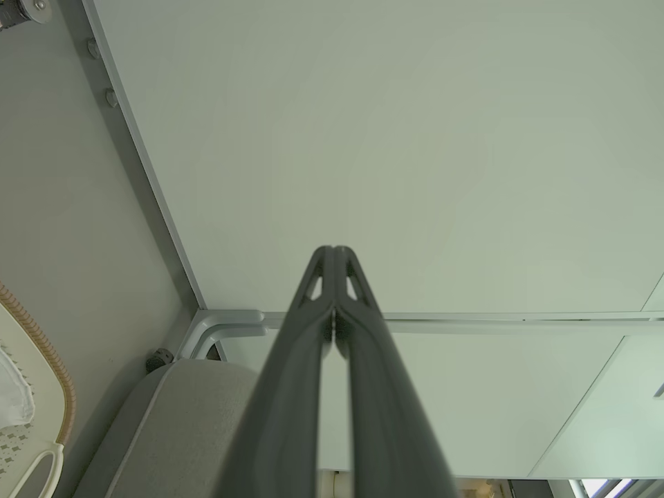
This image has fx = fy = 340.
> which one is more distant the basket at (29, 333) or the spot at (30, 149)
The spot at (30, 149).
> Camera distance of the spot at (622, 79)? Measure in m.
0.517 meters.
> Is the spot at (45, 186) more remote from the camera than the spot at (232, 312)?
No.
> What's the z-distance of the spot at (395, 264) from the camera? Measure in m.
0.791 meters.
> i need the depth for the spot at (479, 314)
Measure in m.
0.877 meters.
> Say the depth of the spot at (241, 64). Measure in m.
0.548 meters.
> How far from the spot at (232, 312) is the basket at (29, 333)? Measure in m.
0.574 meters.
